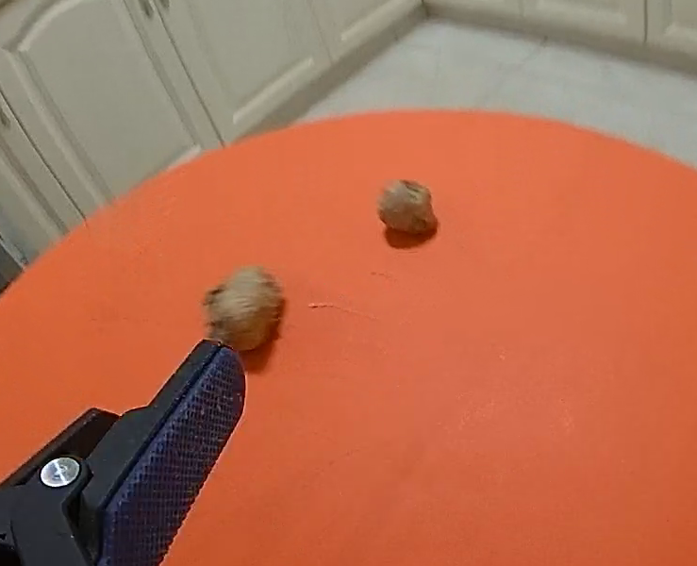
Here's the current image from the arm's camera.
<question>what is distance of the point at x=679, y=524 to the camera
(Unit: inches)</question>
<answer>6.4 in</answer>
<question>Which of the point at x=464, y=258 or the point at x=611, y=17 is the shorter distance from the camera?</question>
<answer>The point at x=464, y=258</answer>
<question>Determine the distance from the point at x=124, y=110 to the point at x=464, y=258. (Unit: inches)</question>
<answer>50.1 in</answer>
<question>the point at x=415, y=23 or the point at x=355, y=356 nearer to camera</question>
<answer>The point at x=355, y=356</answer>
